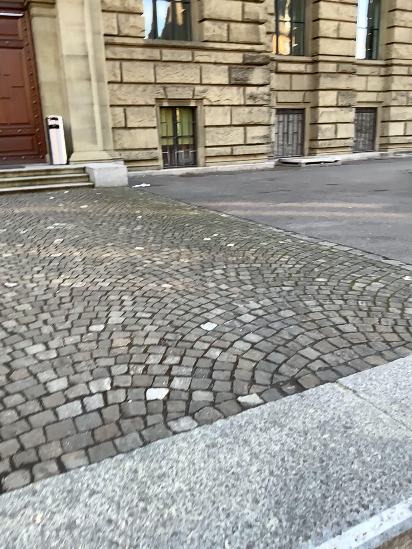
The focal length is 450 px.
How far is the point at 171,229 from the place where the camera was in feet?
16.2

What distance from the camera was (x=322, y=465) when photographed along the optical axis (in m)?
1.51

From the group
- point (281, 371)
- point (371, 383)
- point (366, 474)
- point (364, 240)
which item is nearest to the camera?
point (366, 474)

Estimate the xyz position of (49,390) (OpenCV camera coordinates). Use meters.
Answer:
(-0.69, 0.54, 2.01)

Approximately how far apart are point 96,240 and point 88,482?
3.32m

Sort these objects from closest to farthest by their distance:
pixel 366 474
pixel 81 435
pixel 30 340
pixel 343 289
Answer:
pixel 366 474, pixel 81 435, pixel 30 340, pixel 343 289

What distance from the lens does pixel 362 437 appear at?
163 cm

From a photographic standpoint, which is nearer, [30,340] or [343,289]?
[30,340]

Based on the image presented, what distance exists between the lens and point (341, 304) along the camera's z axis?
2.85 m

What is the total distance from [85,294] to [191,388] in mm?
1407

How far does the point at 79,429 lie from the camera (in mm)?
1746

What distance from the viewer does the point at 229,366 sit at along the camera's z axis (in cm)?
217

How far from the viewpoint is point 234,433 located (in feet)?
5.54

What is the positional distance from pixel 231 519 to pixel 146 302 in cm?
179

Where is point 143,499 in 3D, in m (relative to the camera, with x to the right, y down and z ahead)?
(-0.19, 0.71, 1.40)

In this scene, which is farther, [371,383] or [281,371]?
[281,371]

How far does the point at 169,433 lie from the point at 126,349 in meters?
0.73

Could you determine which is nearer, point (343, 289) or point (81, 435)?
point (81, 435)

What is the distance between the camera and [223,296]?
306cm

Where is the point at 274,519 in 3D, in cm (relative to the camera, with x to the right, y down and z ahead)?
(20, 72, 131)

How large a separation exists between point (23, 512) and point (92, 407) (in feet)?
1.78

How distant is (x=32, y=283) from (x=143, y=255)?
102 centimetres

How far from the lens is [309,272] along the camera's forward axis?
3.48 meters
